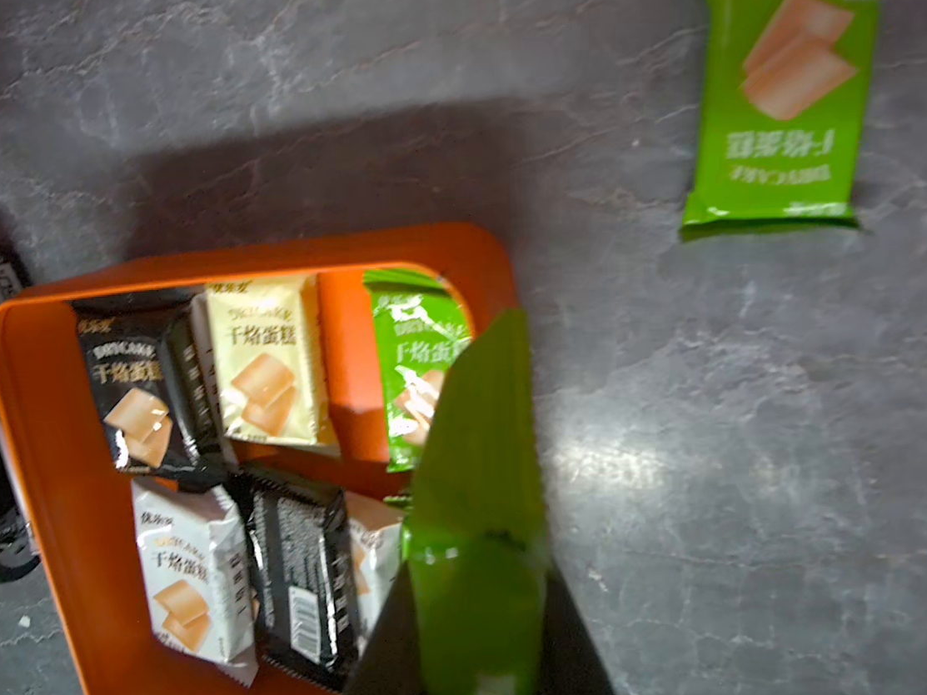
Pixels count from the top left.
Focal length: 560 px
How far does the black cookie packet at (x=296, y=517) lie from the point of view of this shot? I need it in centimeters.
21.7 centimeters.
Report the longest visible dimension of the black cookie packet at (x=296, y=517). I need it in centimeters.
7.9 centimeters.
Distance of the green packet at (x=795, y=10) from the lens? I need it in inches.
6.3 inches.
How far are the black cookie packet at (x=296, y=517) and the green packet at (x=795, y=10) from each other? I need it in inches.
9.2 inches.
